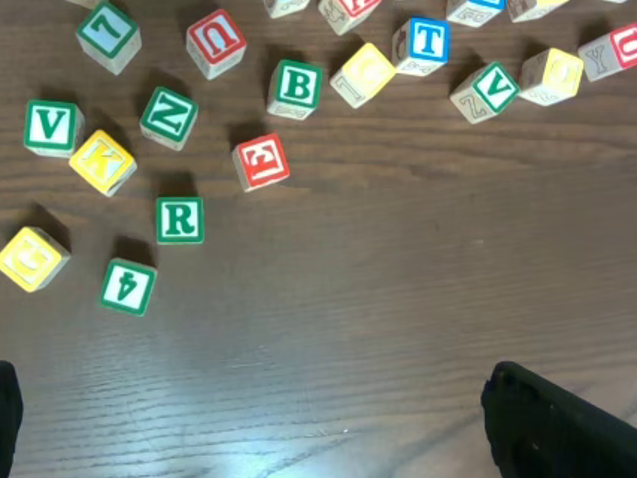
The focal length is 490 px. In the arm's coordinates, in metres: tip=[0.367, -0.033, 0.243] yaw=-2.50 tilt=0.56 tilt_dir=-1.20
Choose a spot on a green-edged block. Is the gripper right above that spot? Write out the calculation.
Green-edged block: pixel (130, 277)
Spot straight below the gripper: (189, 295)
Offset right in the image ≈ -0.038 m
Offset up in the image ≈ 0.014 m
Image right, in the arm's axes = (cos(yaw), sin(yaw)) = (cos(-2.50), sin(-2.50)) = (-0.801, -0.598)
Image up, in the arm's axes = (-sin(yaw), cos(yaw)) = (0.598, -0.801)
Move = offset right * image right + offset up * image up = -0.038 * (-0.801, -0.598) + 0.014 * (0.598, -0.801) = (0.039, 0.012) m
Goal = tip + move = (0.367, -0.033) + (0.039, 0.012) = (0.406, -0.021) m
Length of the move = sqrt(0.039^2 + 0.012^2) = 0.041 m
Lined up (within 0.02 m)? 0.041 >= 0.02, so no
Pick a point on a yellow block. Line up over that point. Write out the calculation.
Yellow block: pixel (369, 69)
Spot straight below the gripper: (189, 295)
Offset right in the image ≈ 0.121 m
Offset up in the image ≈ 0.157 m
Image right, in the arm's axes = (cos(yaw), sin(yaw)) = (cos(-2.50), sin(-2.50)) = (-0.801, -0.598)
Image up, in the arm's axes = (-sin(yaw), cos(yaw)) = (0.598, -0.801)
Move = offset right * image right + offset up * image up = 0.121 * (-0.801, -0.598) + 0.157 * (0.598, -0.801) = (-0.003, -0.198) m
Goal = tip + move = (0.367, -0.033) + (-0.003, -0.198) = (0.364, -0.231) m
Length of the move = sqrt((-0.003)^2 + (-0.198)^2) = 0.198 m
Already lined up (within 0.02 m)? 0.198 >= 0.02, so no
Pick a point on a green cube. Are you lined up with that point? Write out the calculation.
Green cube: pixel (170, 115)
Spot straight below the gripper: (189, 295)
Offset right in the image ≈ -0.016 m
Offset up in the image ≈ 0.118 m
Image right, in the arm's axes = (cos(yaw), sin(yaw)) = (cos(-2.50), sin(-2.50)) = (-0.801, -0.598)
Image up, in the arm's axes = (-sin(yaw), cos(yaw)) = (0.598, -0.801)
Move = offset right * image right + offset up * image up = -0.016 * (-0.801, -0.598) + 0.118 * (0.598, -0.801) = (0.083, -0.085) m
Goal = tip + move = (0.367, -0.033) + (0.083, -0.085) = (0.450, -0.118) m
Length of the move = sqrt(0.083^2 + (-0.085)^2) = 0.119 m
Lined up (within 0.02 m)? 0.119 >= 0.02, so no
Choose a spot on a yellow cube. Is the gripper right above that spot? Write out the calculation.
Yellow cube: pixel (103, 163)
Spot straight below the gripper: (189, 295)
Offset right in the image ≈ -0.057 m
Offset up in the image ≈ 0.085 m
Image right, in the arm's axes = (cos(yaw), sin(yaw)) = (cos(-2.50), sin(-2.50)) = (-0.801, -0.598)
Image up, in the arm's axes = (-sin(yaw), cos(yaw)) = (0.598, -0.801)
Move = offset right * image right + offset up * image up = -0.057 * (-0.801, -0.598) + 0.085 * (0.598, -0.801) = (0.096, -0.034) m
Goal = tip + move = (0.367, -0.033) + (0.096, -0.034) = (0.463, -0.067) m
Length of the move = sqrt(0.096^2 + (-0.034)^2) = 0.102 m
Lined up (within 0.02 m)? 0.102 >= 0.02, so no
